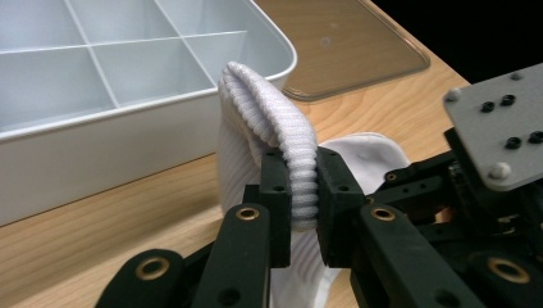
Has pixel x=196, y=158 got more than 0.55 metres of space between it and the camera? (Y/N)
N.
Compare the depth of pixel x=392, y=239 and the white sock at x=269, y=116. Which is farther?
Probably the white sock at x=269, y=116.
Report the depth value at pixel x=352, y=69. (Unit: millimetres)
453 millimetres from the camera.
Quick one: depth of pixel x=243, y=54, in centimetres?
About 31 centimetres.
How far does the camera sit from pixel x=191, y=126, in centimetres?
That's 22 centimetres.
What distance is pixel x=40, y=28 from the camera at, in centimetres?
About 29 centimetres from the camera.
